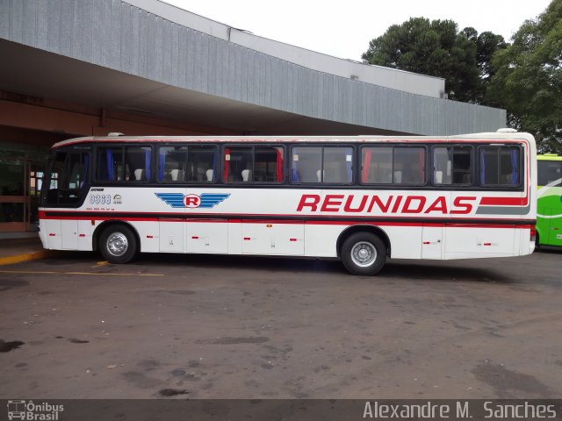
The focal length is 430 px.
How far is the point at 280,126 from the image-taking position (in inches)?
645

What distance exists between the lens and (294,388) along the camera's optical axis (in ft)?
12.0

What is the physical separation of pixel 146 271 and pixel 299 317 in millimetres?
4623

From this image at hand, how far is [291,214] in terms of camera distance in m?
9.27

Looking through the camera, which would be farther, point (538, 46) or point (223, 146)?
point (538, 46)

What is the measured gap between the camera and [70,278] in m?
8.23

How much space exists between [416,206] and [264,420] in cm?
667

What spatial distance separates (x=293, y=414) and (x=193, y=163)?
7.25 metres

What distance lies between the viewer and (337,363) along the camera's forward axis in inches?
167

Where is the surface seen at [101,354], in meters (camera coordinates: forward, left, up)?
(4.34, 1.83, -1.47)

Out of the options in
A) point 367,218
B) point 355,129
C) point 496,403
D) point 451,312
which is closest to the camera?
point 496,403

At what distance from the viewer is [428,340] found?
16.4 feet

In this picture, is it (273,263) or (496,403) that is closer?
(496,403)

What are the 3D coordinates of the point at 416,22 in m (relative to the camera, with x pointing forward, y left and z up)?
(36.59, -11.67, 16.20)

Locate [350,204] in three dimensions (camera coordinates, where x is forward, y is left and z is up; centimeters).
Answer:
(909, -149, 12)

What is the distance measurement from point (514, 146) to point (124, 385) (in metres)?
8.41

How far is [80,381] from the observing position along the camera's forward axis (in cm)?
372

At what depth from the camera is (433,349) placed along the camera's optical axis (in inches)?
185

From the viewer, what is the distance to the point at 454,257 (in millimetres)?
8852

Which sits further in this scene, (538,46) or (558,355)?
(538,46)

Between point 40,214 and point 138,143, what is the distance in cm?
297

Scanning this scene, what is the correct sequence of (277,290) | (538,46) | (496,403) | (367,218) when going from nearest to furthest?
(496,403), (277,290), (367,218), (538,46)

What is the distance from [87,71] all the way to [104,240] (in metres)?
4.03
